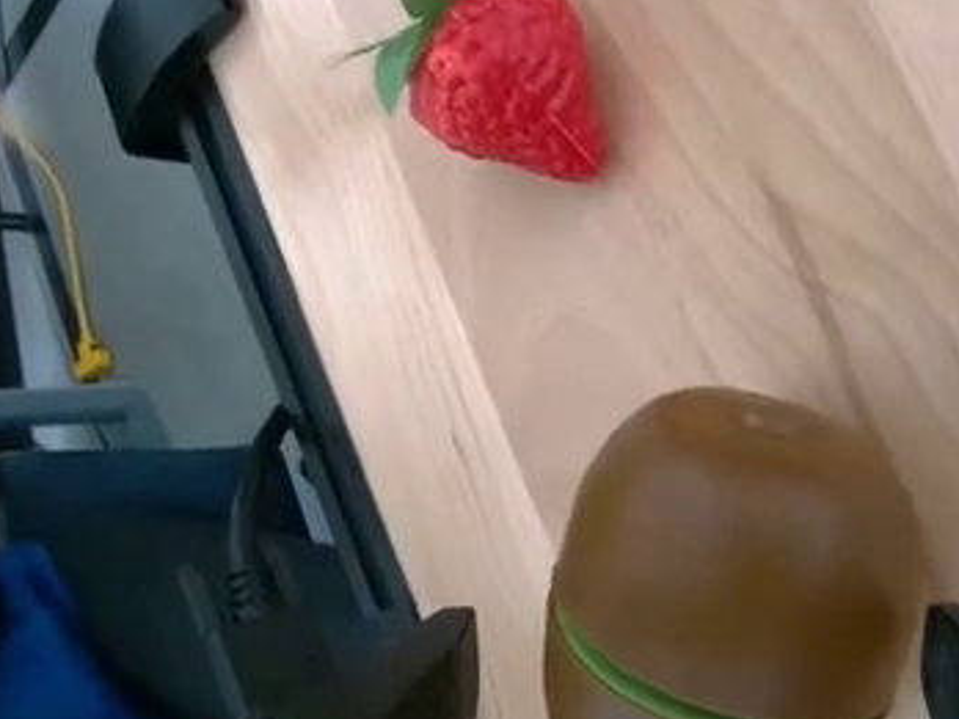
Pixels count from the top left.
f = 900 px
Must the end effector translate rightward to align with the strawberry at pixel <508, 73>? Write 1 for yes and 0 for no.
0
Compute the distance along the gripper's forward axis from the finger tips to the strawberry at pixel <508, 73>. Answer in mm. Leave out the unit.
57
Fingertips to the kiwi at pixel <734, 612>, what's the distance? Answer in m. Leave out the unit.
0.006
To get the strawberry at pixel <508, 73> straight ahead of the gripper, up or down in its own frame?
up
